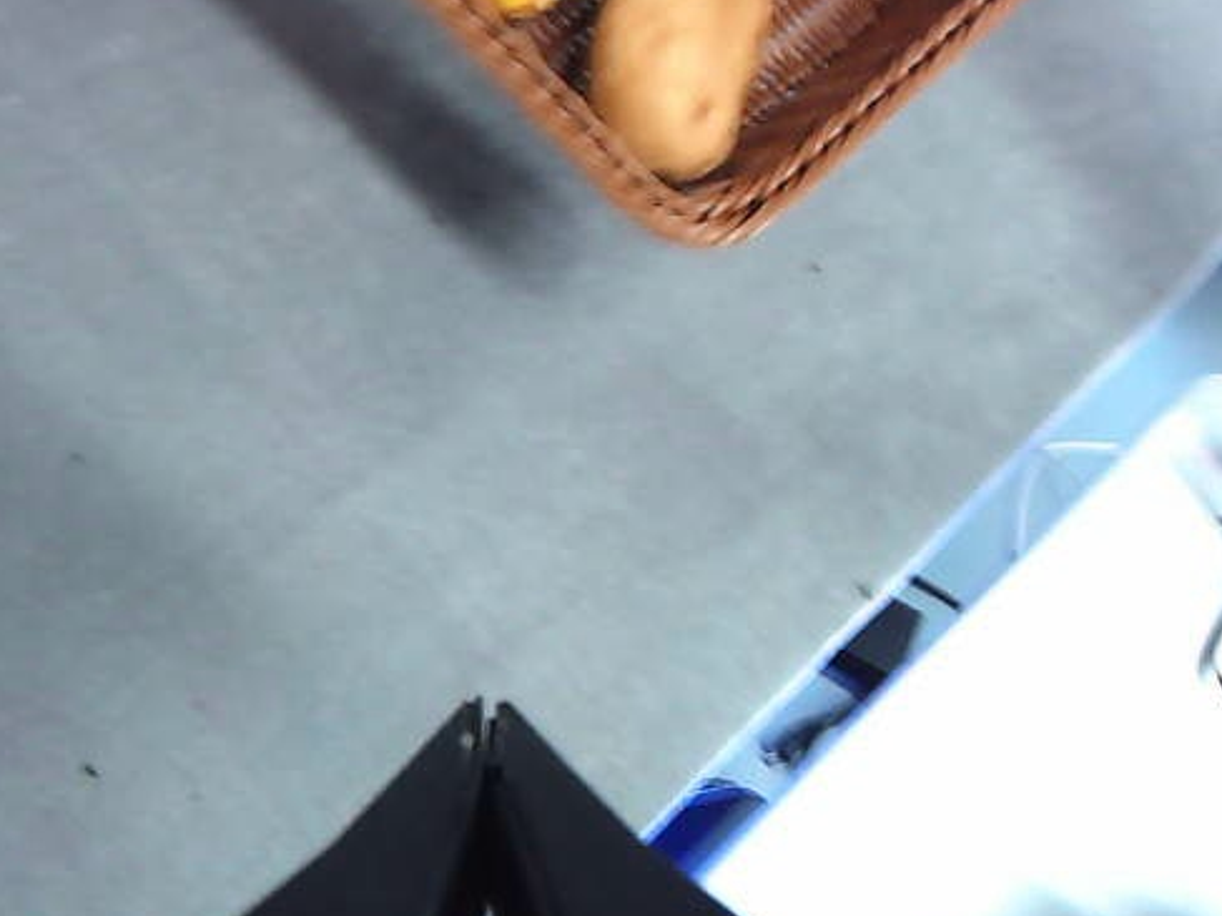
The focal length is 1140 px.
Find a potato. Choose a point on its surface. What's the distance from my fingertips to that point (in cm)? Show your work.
Where the fingertips would meet: pixel (484, 741), depth ≈ 13.3 cm
Potato: pixel (681, 26), depth ≈ 43.9 cm
Forward = object depth - fingertip depth = 43.9 - 13.3 = 30.6 cm
Right of the fingertips ≈ 7.5 cm
Down from the fingertips ≈ -21.3 cm
Total distance = √(forward² + right² + down²) = √(30.6² + 7.5² + (-21.3)²) = 38.0 cm
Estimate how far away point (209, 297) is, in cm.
48.6
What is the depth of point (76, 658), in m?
0.421
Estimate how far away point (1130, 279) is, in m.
0.577
